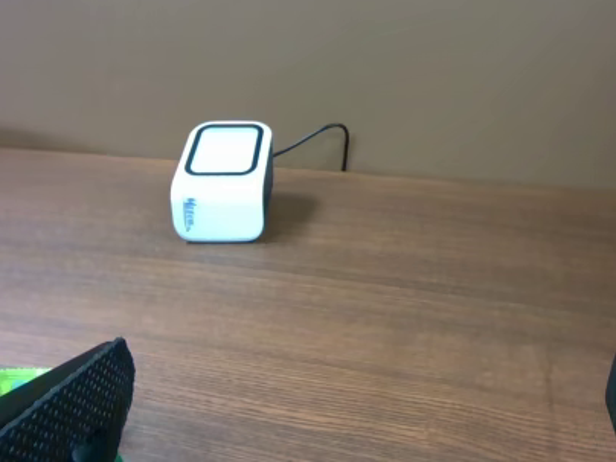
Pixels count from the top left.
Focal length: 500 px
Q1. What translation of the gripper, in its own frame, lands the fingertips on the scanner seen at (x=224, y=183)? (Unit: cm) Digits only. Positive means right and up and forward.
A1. (-14.2, -12.3, 36.0)

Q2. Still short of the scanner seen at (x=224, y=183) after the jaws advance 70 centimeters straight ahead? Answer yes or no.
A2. No.

